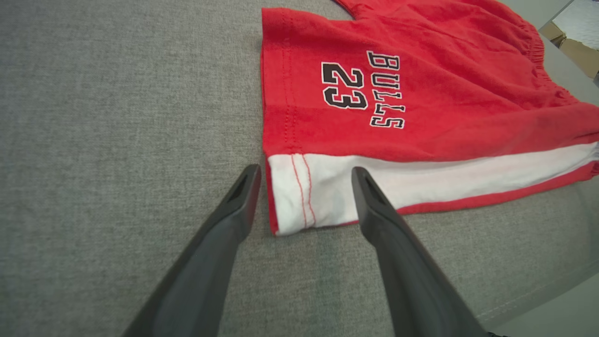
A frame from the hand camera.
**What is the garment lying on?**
A grey fabric surface

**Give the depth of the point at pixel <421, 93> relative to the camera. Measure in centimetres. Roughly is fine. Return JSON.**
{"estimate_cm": 17}

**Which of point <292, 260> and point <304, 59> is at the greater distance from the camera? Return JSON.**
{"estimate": "point <304, 59>"}

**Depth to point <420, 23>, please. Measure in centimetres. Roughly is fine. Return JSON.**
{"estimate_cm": 19}

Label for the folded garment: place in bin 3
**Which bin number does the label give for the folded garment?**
Bin 3

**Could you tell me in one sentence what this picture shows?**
A two-fingered gripper is reaching toward a red Bulls garment with the number 23, which is lying partly folded on a grey fabric surface.

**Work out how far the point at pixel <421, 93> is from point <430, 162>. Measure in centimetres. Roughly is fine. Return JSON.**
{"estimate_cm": 5}

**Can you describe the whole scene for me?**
A red garment printed with "BULLS" and "23" is spread on a grey fabric surface, with a strip of white showing along its near edge. Two dark gripper fingers come in from the bottom, on either side of the garment's near corner. Part of a cardboard-coloured object is visible in the top right corner.

